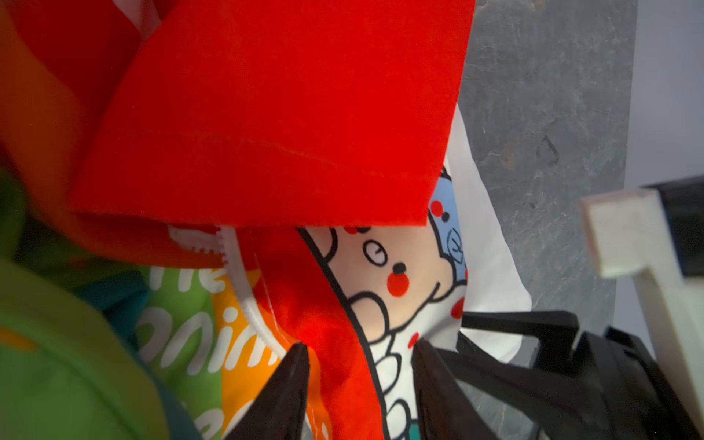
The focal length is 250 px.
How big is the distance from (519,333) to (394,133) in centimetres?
13.7

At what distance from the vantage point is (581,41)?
30.6cm

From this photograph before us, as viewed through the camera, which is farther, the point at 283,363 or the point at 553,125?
the point at 553,125

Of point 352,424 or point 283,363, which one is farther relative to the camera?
point 352,424

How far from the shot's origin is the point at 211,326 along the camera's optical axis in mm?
123

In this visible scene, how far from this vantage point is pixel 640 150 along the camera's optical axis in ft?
1.270

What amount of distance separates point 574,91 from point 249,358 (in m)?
0.430

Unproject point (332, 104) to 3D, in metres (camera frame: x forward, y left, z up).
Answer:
(0.096, 0.009, 0.041)

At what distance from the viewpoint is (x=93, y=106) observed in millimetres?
76

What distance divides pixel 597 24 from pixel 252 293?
493 mm

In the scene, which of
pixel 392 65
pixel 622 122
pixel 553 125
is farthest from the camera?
pixel 622 122

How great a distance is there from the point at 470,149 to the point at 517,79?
0.333ft

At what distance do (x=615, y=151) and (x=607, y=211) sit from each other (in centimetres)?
41.7

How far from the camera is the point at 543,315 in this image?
0.498 ft

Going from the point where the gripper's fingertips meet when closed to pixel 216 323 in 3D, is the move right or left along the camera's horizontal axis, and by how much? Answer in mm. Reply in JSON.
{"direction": "left", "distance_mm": 70}

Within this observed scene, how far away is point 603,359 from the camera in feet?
0.384

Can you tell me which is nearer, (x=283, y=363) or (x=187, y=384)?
(x=283, y=363)

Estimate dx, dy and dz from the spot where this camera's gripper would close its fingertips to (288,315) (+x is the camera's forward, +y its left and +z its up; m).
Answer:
(0.024, 0.032, 0.006)

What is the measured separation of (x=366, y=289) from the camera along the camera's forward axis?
119 mm

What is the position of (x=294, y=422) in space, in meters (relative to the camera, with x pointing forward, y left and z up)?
(0.079, 0.020, -0.061)

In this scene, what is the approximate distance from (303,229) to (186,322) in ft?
0.237

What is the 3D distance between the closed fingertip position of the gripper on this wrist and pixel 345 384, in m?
0.035

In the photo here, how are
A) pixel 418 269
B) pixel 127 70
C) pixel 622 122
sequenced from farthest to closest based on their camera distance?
pixel 622 122 > pixel 418 269 > pixel 127 70

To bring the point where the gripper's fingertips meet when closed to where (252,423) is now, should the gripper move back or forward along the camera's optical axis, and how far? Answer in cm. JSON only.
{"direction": "back", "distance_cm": 3.5}

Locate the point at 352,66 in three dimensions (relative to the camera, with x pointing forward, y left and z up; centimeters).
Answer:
(10.1, 0.2, 5.7)

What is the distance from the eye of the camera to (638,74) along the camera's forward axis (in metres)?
0.381

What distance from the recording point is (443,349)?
133 millimetres
